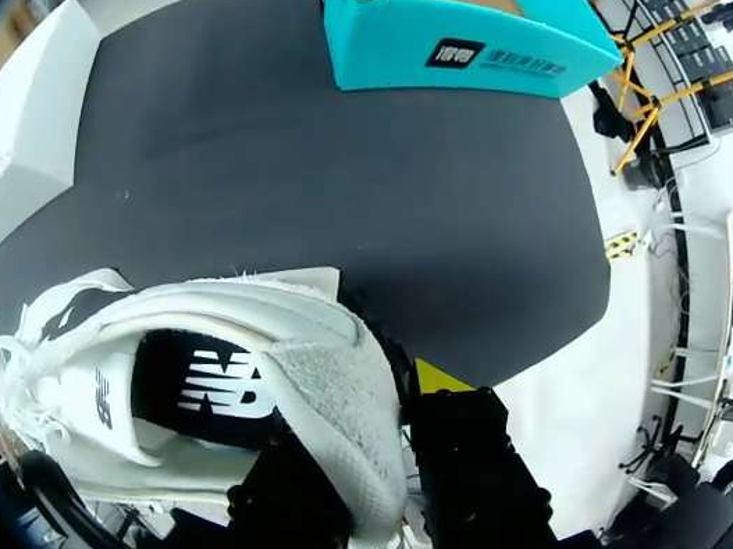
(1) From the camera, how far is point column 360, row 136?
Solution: Around 31.2 centimetres.
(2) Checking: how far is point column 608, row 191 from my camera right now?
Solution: Around 134.3 centimetres.
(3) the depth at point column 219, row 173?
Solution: Around 28.6 centimetres.
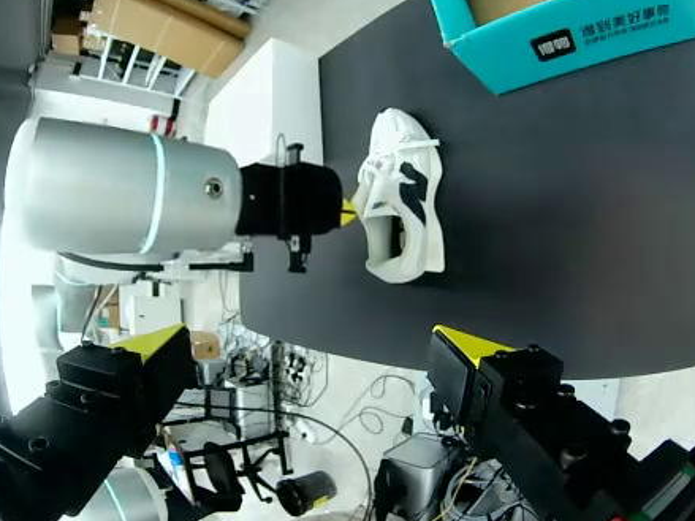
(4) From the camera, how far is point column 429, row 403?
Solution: Around 118.2 centimetres.
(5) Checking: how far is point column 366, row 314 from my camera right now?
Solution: Around 62.1 centimetres.
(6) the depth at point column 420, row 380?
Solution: Around 132.8 centimetres.
